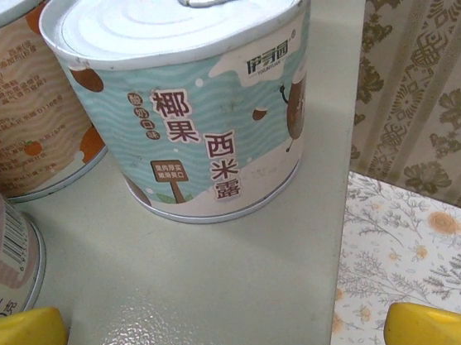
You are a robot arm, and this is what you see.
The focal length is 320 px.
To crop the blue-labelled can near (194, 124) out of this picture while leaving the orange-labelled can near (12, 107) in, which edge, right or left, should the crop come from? Right
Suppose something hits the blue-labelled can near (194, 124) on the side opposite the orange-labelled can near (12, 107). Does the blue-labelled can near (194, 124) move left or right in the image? Left
